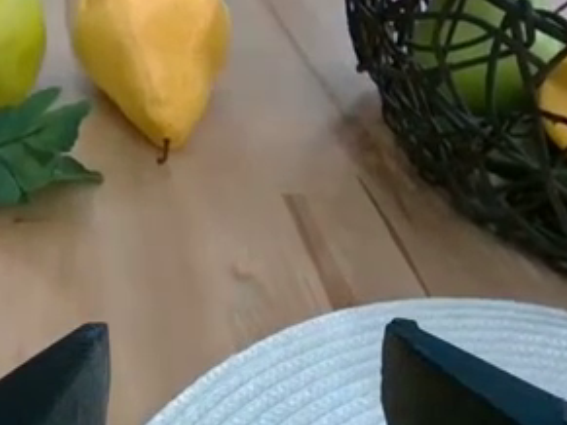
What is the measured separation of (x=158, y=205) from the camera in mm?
275

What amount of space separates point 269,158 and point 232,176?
0.087ft

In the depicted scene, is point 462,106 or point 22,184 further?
point 462,106

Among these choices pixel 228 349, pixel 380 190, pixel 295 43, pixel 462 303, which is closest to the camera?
pixel 228 349

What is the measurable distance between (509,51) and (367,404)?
5.76 inches

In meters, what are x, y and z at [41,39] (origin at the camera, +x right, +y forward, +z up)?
(-0.110, 0.280, 0.078)

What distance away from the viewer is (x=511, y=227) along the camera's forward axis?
1.008ft

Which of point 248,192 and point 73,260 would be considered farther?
point 248,192

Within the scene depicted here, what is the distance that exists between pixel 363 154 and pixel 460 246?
0.072 metres

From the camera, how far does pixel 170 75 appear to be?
0.290 metres

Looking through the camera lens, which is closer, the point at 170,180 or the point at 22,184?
the point at 22,184

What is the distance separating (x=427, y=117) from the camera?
305 millimetres

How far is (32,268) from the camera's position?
23.1 centimetres

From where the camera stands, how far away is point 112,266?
0.241m

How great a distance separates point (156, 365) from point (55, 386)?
0.143 m

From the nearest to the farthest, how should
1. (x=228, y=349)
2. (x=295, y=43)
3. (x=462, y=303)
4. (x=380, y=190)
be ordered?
(x=228, y=349)
(x=462, y=303)
(x=380, y=190)
(x=295, y=43)

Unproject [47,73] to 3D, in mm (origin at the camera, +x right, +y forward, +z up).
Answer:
(-128, 335, 76)

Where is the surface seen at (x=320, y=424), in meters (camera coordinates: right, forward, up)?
(0.012, 0.206, -0.069)

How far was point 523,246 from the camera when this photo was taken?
313 millimetres

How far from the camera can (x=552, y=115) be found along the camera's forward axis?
0.265 meters

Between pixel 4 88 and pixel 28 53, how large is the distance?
0.062 feet

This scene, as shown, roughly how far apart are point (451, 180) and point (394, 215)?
0.108 feet

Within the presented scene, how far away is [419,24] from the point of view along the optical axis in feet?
1.007
